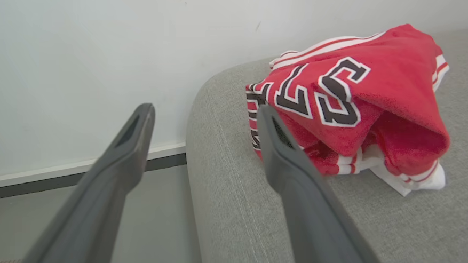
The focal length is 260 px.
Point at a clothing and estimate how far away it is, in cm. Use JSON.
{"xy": [348, 89], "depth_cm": 14.8}
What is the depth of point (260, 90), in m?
0.194
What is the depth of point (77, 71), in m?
0.500
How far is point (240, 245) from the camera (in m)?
0.211
